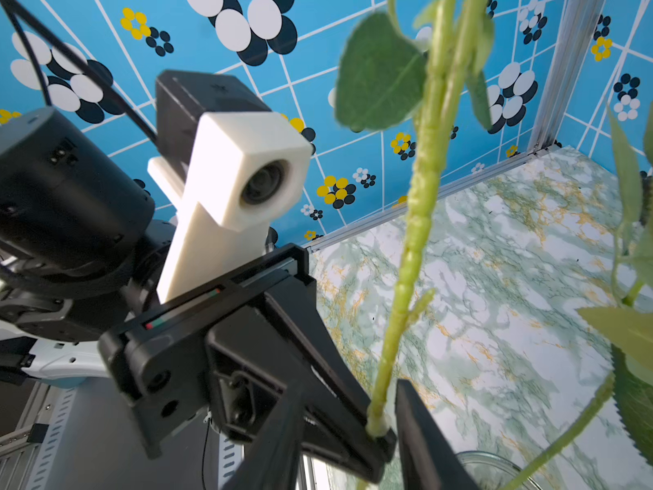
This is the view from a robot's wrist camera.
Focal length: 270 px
how far apart the surface at (511,39) and the surface at (462,312)
[A] 49.0 cm
[B] 27.2 cm
[C] 88.2 cm
A
Determine the distance from the surface at (553,187) to the surface at (147,348).
[A] 72.4 cm
[B] 196.4 cm
[C] 119.3 cm
A
Let me know the depth of the surface at (25,468).
[A] 109.2 cm
[B] 76.3 cm
[C] 53.4 cm
C
closer to camera: the surface at (471,236) or the surface at (311,332)?
[A] the surface at (311,332)
[B] the surface at (471,236)
A
Please report the distance between the lens and the surface at (511,39).
[A] 31.9 cm
[B] 49.4 cm
[C] 118.3 cm
[D] 76.4 cm
B
